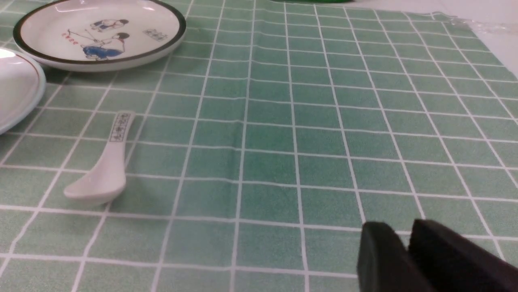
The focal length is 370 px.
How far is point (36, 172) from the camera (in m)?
0.295
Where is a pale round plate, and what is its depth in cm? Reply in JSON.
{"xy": [83, 35], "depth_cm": 45.3}
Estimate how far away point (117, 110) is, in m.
0.361
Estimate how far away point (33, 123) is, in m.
0.337
